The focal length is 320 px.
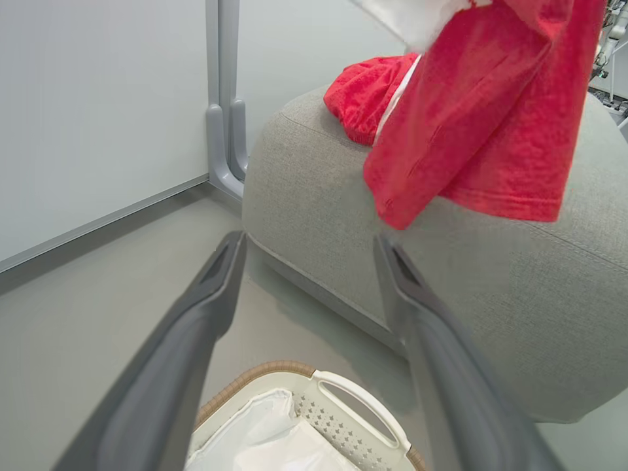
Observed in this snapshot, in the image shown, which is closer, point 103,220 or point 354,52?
point 103,220

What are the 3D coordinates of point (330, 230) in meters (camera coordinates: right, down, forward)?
(0.020, -0.006, 0.406)

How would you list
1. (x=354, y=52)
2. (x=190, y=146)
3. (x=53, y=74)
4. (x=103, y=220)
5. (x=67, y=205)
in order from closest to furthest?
(x=53, y=74) < (x=67, y=205) < (x=103, y=220) < (x=190, y=146) < (x=354, y=52)

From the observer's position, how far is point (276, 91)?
0.74 metres

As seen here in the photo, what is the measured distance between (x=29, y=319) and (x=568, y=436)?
77.5cm

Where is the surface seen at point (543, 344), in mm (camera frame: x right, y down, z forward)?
(228, 108, 326)

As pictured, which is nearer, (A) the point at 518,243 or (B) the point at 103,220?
(A) the point at 518,243

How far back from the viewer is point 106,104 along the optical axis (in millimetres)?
444

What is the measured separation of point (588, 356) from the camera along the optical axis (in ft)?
1.03

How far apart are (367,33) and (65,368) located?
106.5 centimetres

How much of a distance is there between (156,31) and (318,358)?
1.788ft

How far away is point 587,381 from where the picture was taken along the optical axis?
1.062 ft

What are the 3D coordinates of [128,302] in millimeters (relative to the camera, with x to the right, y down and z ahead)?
(-288, 104, 487)

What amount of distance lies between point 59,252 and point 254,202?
35.7cm

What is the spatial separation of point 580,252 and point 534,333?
0.295 feet

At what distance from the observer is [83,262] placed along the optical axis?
20.46 inches

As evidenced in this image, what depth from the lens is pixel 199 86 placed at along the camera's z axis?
1.852ft

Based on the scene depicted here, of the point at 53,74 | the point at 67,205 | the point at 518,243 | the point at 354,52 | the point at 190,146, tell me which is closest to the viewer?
the point at 518,243

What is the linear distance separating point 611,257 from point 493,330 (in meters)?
0.12

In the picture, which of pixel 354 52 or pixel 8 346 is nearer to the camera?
pixel 8 346

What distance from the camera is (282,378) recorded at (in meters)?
0.34

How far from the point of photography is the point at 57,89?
383 millimetres

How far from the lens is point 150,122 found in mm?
520
